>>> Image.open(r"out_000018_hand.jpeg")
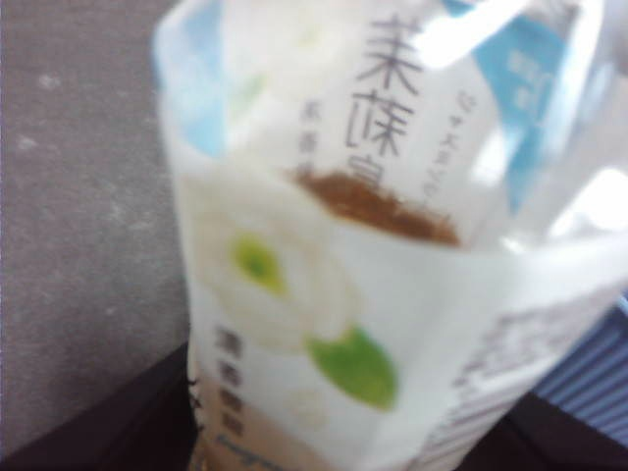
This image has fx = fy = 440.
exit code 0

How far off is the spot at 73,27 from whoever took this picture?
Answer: Around 0.380 m
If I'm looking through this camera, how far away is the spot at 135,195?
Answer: Around 0.266 m
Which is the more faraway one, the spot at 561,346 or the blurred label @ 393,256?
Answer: The blurred label @ 393,256
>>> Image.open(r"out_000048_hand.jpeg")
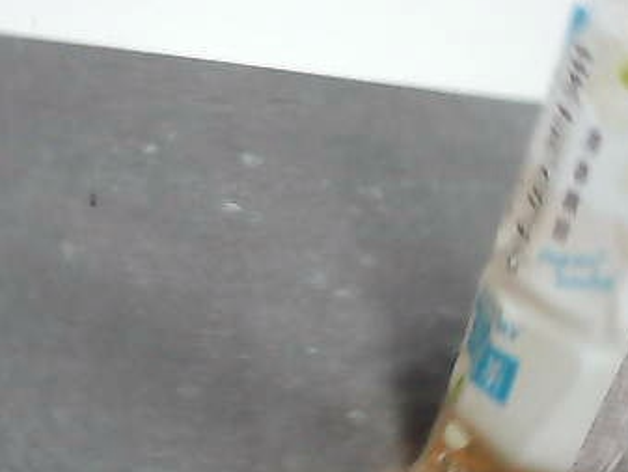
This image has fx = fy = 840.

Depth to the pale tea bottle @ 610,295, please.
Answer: Around 0.216 m
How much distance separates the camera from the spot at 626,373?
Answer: Around 0.224 m
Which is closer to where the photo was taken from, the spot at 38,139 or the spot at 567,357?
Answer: The spot at 567,357
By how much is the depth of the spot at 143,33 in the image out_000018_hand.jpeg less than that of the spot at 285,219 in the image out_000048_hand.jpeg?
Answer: 0.080 m
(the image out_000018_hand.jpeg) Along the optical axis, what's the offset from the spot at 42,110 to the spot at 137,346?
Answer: Around -0.096 m
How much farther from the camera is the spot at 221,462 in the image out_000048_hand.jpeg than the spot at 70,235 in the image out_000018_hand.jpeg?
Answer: 0.059 m
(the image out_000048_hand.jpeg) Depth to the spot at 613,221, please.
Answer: Around 0.211 m
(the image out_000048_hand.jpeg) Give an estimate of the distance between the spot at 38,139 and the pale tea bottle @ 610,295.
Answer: Around 0.383 m
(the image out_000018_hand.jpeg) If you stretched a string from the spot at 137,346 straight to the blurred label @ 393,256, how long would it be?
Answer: Around 0.129 m
